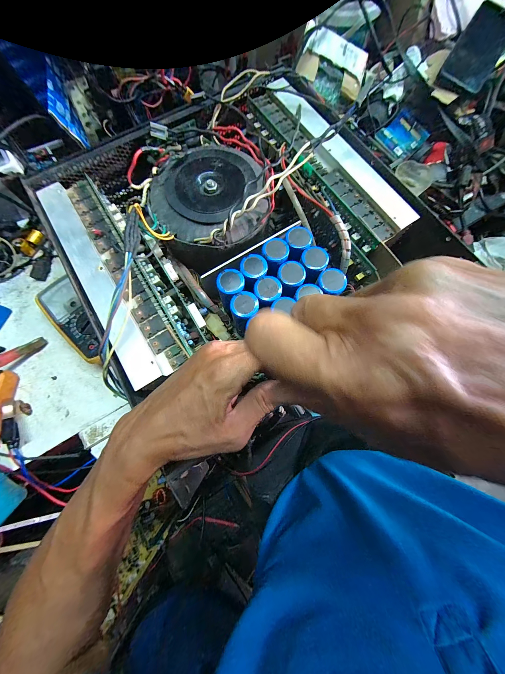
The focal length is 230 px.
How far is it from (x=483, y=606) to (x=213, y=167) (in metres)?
0.51

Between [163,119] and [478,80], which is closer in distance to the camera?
[163,119]

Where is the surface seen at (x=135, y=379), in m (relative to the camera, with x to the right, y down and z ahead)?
(-0.129, 0.047, 0.250)

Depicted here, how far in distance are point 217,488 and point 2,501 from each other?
0.47 metres

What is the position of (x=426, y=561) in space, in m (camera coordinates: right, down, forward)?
(0.146, 0.189, 0.190)

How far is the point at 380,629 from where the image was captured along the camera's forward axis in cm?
16.0

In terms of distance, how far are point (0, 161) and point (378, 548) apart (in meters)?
0.74

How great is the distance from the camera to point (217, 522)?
0.63 metres

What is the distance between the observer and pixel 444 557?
0.19m

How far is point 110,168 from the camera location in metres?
0.35

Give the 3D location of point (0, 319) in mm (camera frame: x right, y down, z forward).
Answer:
(-453, -31, 407)

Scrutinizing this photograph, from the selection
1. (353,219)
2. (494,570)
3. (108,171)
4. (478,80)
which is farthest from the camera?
(478,80)

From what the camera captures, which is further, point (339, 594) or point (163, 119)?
point (163, 119)

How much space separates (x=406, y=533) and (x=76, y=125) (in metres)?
0.70

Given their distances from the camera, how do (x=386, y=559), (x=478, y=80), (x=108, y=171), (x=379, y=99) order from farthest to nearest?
(x=379, y=99) > (x=478, y=80) > (x=108, y=171) > (x=386, y=559)

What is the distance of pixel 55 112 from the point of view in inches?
13.15

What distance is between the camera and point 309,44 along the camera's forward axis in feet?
1.32

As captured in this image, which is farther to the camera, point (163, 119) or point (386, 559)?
point (163, 119)

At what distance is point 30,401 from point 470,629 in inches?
21.53

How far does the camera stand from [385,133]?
450 mm

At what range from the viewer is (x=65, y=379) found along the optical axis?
0.38m

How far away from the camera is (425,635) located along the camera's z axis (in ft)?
0.48

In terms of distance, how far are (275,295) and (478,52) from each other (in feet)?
2.04
